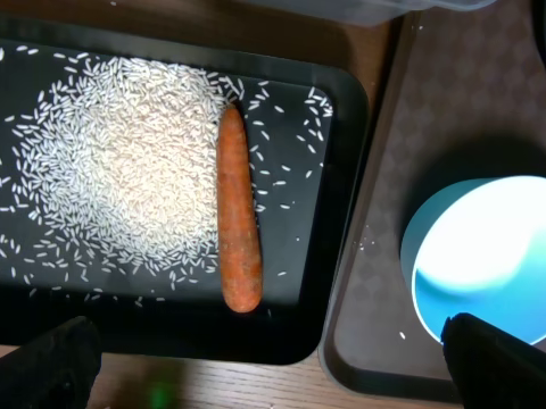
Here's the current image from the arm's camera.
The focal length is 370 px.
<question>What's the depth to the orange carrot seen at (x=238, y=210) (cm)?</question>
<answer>22.6 cm</answer>
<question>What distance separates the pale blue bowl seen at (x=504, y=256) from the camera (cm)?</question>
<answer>26.9 cm</answer>
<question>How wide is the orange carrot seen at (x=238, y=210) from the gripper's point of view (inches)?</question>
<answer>0.9 in</answer>
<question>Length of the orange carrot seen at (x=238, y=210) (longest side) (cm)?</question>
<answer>13.3 cm</answer>
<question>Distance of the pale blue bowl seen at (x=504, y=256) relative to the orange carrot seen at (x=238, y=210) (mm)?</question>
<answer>199 mm</answer>
